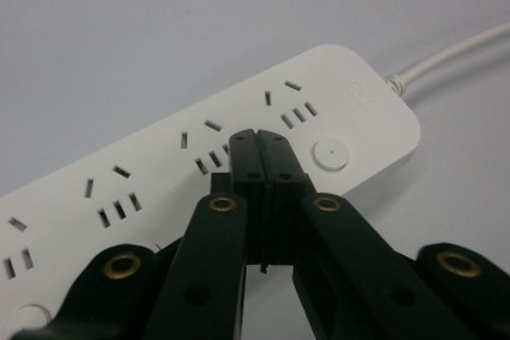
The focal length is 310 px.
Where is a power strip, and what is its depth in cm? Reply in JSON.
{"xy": [146, 191], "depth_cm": 12.1}
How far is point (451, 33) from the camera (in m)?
0.200
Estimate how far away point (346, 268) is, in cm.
5.8
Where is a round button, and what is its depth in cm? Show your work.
Pixel: (330, 153)
Opposite edges: (312, 154), (347, 154)
Span in pixels = 347 − 312 = 35 px
Physical span ≈ 1.5 cm
Distance = focal length × physical span / span in pixels = 310 × 1.5 / 35 = 13.3 cm
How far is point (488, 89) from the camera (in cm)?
18.2
